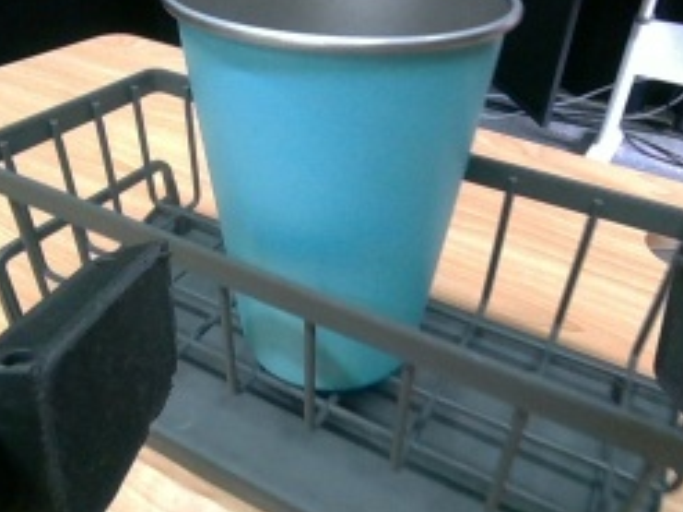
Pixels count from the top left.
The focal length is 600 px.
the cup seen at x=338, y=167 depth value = 13.2cm
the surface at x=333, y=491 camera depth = 19.3cm
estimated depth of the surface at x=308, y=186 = 13.6cm
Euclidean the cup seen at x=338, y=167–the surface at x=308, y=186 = 0.9cm
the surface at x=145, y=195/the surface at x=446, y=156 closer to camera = The surface at x=446, y=156
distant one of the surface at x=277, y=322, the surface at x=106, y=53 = The surface at x=106, y=53
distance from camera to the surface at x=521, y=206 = 37.2cm
